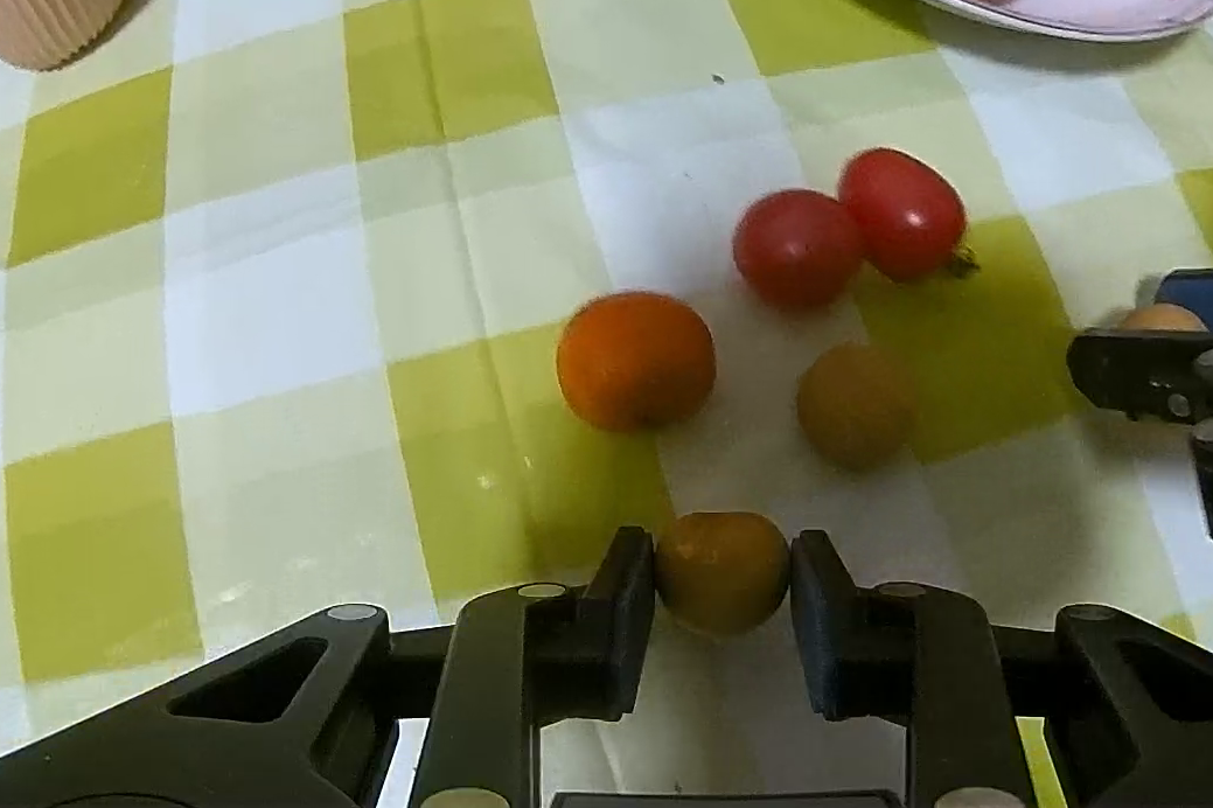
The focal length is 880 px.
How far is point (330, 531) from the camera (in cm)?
17.4
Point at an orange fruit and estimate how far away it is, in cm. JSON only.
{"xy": [635, 360], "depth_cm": 17.0}
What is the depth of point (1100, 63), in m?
0.246
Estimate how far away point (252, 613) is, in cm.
16.4
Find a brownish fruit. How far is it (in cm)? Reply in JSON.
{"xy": [719, 561], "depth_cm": 14.0}
